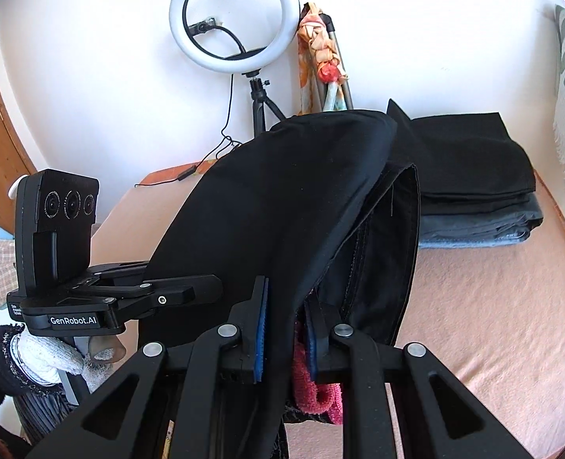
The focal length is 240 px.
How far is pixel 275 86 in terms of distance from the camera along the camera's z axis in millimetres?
459

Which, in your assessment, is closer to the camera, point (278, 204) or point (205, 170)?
point (278, 204)

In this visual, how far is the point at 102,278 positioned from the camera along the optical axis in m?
0.15

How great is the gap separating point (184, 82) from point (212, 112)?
0.12 meters

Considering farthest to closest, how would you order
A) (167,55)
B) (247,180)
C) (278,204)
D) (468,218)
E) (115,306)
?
(167,55), (468,218), (247,180), (278,204), (115,306)

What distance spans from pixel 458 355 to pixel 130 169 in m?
1.10

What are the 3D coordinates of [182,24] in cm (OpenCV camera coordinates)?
(-19.3, -39.6, 31.3)

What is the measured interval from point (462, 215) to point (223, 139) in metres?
0.58

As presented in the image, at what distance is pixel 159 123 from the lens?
0.62 m

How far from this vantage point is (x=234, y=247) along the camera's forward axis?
152 mm

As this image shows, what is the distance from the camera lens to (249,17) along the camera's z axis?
34.9 cm

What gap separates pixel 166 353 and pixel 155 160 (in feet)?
2.77

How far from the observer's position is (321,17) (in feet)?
0.91

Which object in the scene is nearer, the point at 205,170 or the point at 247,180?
the point at 247,180

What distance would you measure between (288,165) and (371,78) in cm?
39.0

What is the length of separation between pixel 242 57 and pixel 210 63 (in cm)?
6.7

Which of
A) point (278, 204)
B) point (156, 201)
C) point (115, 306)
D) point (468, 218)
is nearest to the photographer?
point (115, 306)

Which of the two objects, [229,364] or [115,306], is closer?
[229,364]

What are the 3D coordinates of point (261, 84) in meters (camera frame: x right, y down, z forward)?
(-0.041, -0.292, 0.427)

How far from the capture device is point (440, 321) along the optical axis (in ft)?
0.70

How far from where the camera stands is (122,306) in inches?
4.07

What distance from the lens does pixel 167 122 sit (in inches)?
24.05

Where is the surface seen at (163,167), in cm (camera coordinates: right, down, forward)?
(-41.7, -21.4, 76.3)
